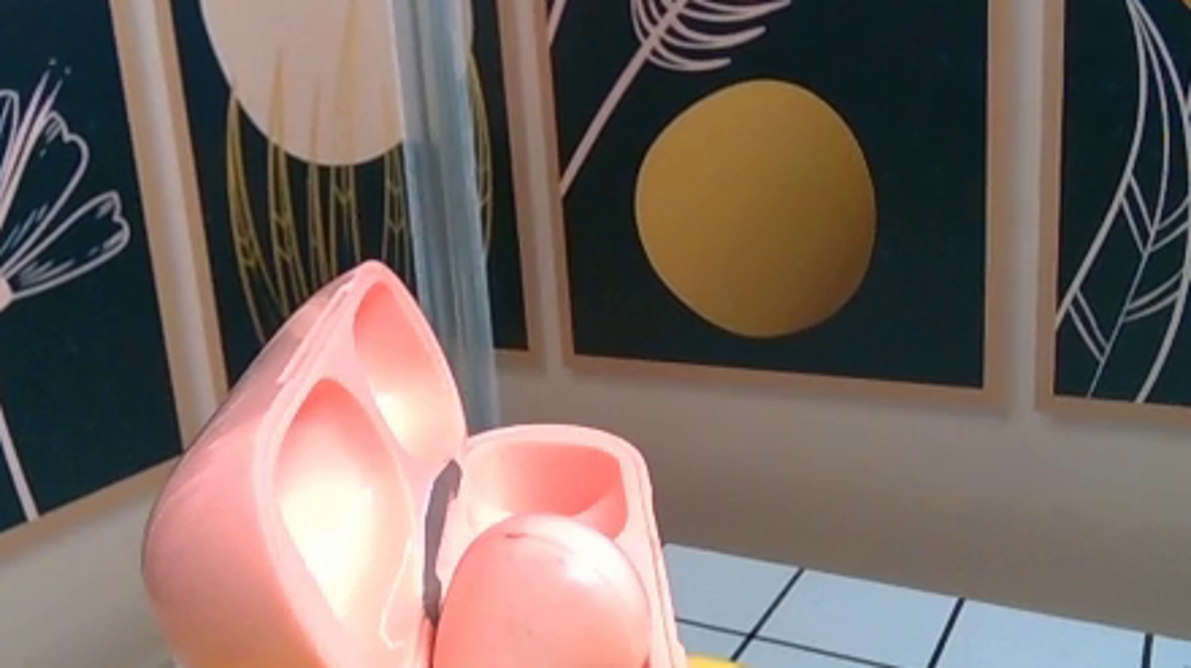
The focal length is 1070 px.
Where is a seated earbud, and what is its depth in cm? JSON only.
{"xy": [542, 642], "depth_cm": 7.0}
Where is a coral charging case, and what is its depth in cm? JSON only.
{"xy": [282, 553], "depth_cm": 6.3}
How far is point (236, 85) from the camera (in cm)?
70.6
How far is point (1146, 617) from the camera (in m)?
0.664
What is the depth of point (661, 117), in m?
0.768
